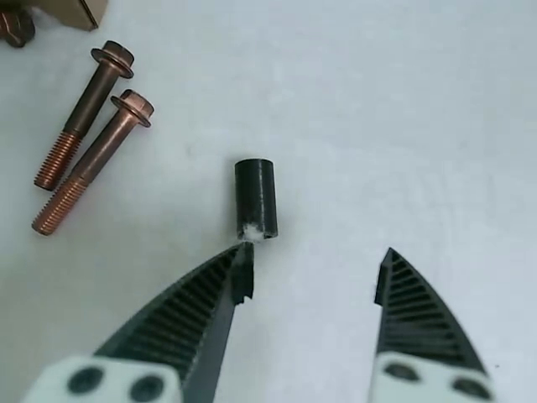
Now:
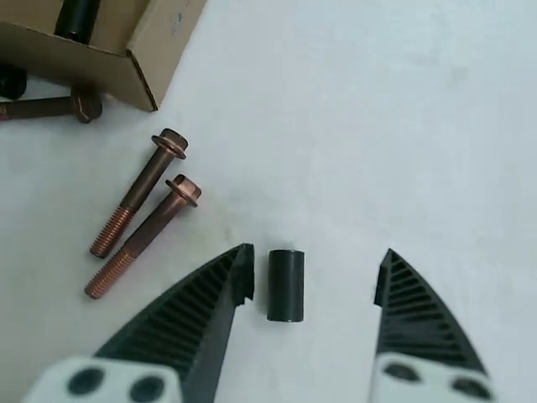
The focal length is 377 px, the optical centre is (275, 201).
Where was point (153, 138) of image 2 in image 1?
[93, 52]
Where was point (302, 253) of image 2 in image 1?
[270, 163]
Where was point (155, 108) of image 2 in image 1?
[95, 25]
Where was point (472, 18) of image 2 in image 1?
out of view
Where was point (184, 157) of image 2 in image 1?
[131, 75]
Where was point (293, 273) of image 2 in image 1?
[261, 183]
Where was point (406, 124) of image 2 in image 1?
[372, 27]
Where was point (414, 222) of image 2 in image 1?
[388, 127]
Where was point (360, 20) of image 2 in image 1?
out of view
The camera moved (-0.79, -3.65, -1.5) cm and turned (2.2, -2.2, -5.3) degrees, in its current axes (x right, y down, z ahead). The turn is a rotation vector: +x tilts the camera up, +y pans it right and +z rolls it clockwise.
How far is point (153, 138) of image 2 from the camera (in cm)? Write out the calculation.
Same point in image 1: (93, 52)
Lens distortion: small
With the camera's turn undone = (93, 52) rotated by (-2.2, 2.2, 5.3) degrees = (126, 56)
Disparity in y = 56 - 138 = -82 px
Pixels from centre = 56 - 201 = -145 px
Depth = (focal length * move down - pixels from centre * move ahead) / disparity = (377 * (-3.65) - (-145) * (-1.5)) / (-82) = (-1376.05 - 217.5) / (-82) = -1593.55 / (-82) = 19.4 cm
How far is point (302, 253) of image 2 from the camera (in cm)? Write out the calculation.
Same point in image 1: (270, 163)
Lens distortion: small
With the camera's turn undone = (270, 163) rotated by (-2.2, 2.2, 5.3) degrees = (287, 178)
Disparity in y = 178 - 253 = -75 px
Pixels from centre = 178 - 201 = -23 px
Depth = (focal length * move down - pixels from centre * move ahead) / disparity = (377 * (-3.65) - (-23) * (-1.5)) / (-75) = (-1376.05 - 34.5) / (-75) = -1410.55 / (-75) = 18.8 cm
